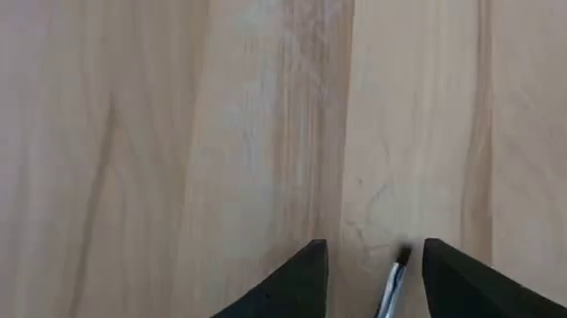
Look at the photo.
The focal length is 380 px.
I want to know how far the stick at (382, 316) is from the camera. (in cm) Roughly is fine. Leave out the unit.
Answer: 10
